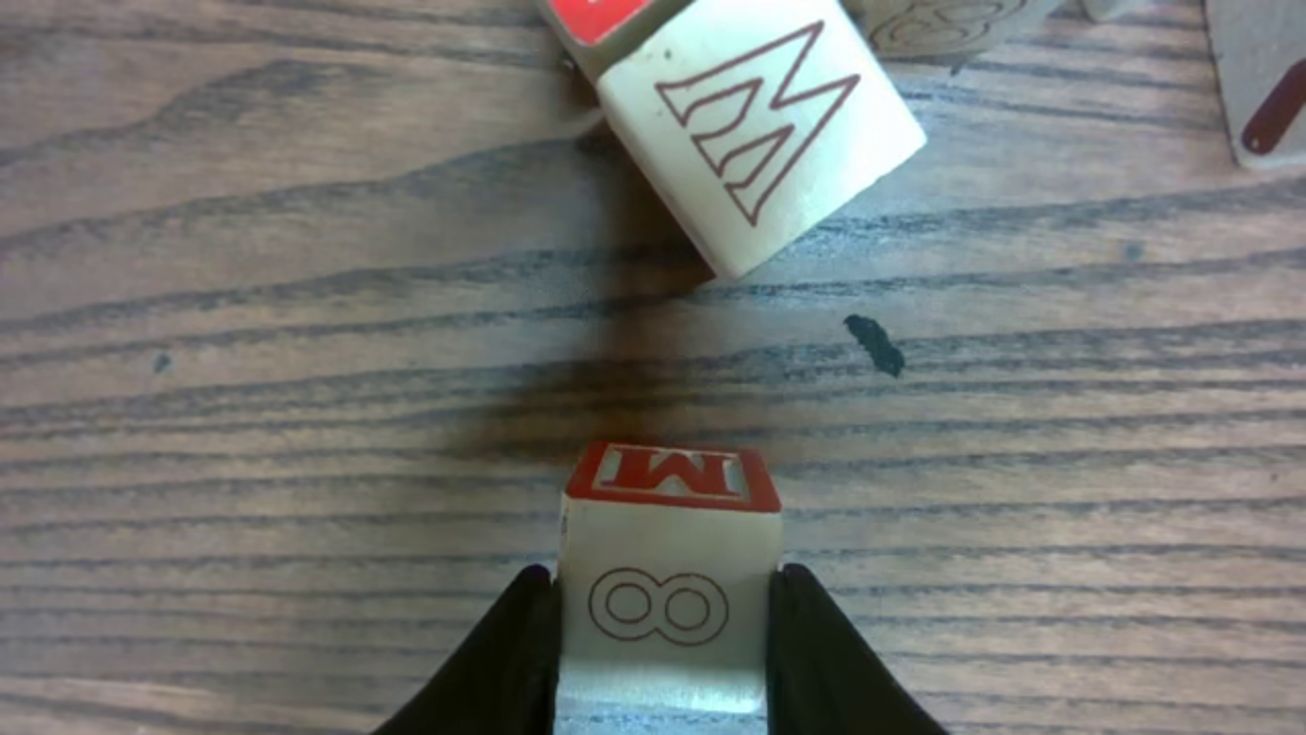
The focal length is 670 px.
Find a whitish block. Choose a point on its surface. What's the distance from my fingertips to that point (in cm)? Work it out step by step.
Where the fingertips would meet: pixel (648, 604), depth ~ 9.5 cm
Whitish block: pixel (764, 123), depth ~ 8.1 cm
Forward = object depth - fingertip depth = 8.1 - 9.5 = -1.4 cm
Right of the fingertips ~ 1.4 cm
Down from the fingertips ~ -6.4 cm
Distance = sqrt(forward**2 + right**2 + down**2) = sqrt((-1.4)**2 + 1.4**2 + (-6.4)**2) = 6.7 cm
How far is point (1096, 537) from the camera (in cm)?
11.9
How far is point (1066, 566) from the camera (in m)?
0.12
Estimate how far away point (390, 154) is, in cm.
11.3
